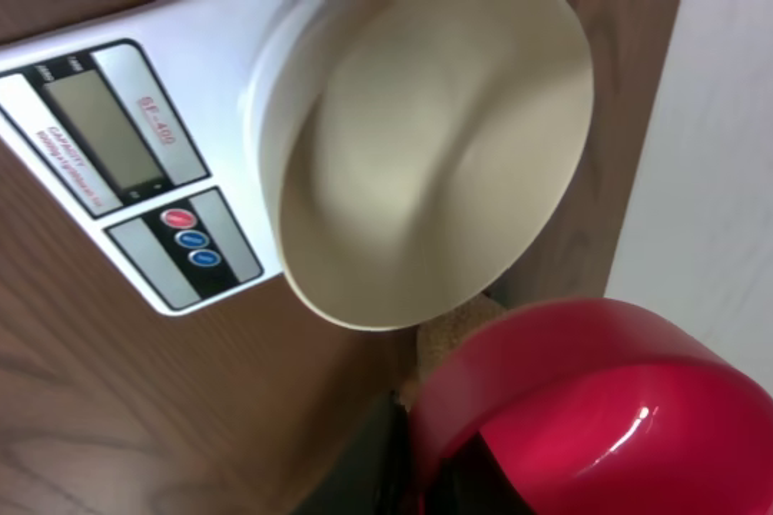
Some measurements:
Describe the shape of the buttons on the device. The buttons are small ovals or rounds.
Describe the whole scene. A white digital kitchen scale sits on a brown wood-grain surface with a cream-coloured bowl on top of it. A shiny red bowl is in the lower right, with dark gripper parts at its edge. A plain pale surface fills the right side of the view.
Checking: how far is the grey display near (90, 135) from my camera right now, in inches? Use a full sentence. Relative to the camera, the grey display near (90, 135) sits at a depth of 7.5 in.
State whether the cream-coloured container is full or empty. Empty
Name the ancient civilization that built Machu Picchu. The Inca civilization built Machu Picchu.
